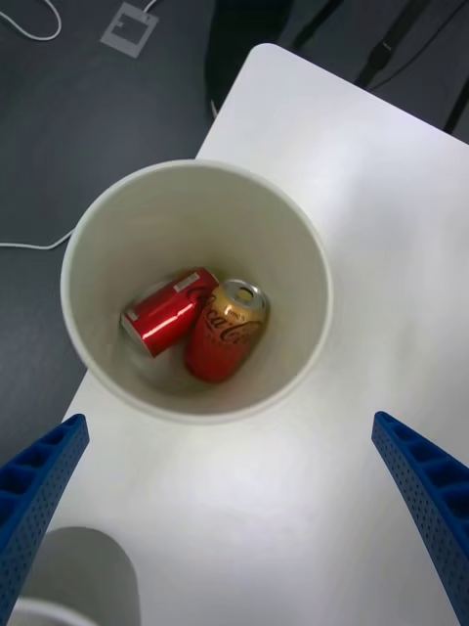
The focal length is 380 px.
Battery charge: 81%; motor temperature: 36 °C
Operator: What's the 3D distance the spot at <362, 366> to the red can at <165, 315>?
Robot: 11.9 inches
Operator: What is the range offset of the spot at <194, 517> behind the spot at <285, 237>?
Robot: 4.1 inches
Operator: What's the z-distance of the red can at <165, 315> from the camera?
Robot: 17.1 inches
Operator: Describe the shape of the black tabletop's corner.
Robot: The tabletop is white, not black, and its visible corner is rounded.
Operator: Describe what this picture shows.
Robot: Two soda cans, one red and one red and gold, lie inside a round white bin on a white table, with blue gripper fingers at the edges of the view.
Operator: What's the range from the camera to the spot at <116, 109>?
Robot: 56.2 inches
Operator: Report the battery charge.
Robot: 81%
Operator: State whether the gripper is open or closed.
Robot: The gripper is open.
